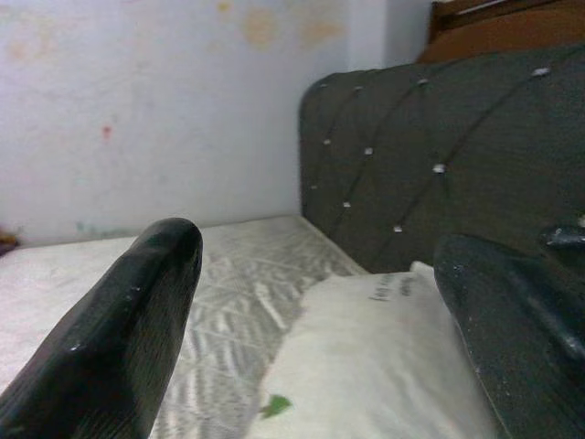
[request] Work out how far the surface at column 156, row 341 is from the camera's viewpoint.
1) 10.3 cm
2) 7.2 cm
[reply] 2)
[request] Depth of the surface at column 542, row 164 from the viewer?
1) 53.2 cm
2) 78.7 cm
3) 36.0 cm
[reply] 1)
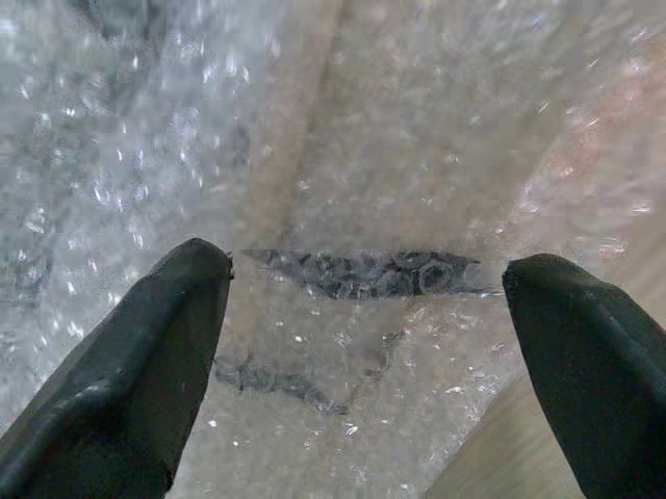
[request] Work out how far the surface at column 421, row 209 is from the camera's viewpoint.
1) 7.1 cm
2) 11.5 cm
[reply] 2)
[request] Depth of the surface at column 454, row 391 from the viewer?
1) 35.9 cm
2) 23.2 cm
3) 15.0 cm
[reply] 3)
